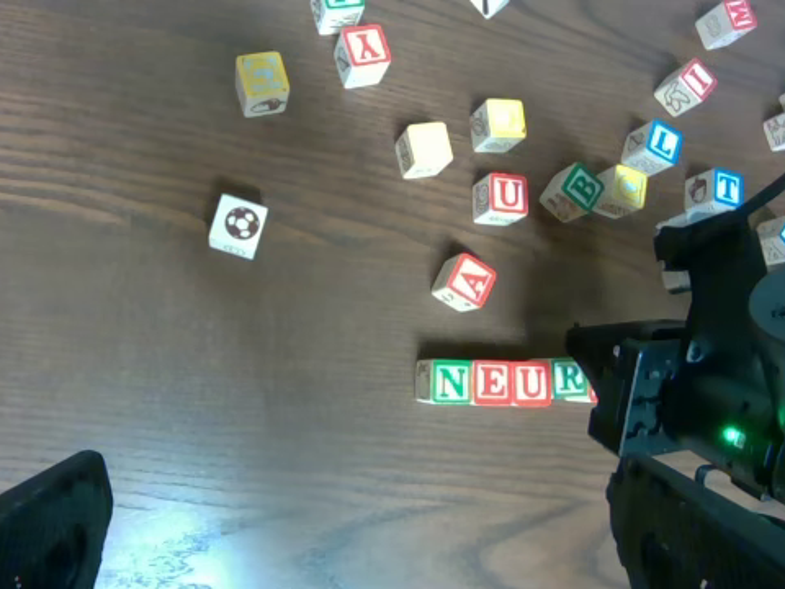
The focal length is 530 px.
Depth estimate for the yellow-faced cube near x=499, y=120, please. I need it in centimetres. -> Its depth is about 39.6 centimetres.
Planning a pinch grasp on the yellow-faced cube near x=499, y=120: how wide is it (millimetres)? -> Around 40 millimetres across.
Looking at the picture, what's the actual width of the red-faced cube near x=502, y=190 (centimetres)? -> 3.8 centimetres or so.
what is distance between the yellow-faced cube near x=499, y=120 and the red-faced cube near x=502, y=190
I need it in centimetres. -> It's about 5.5 centimetres.
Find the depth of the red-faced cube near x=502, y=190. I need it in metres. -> Approximately 0.389 metres.
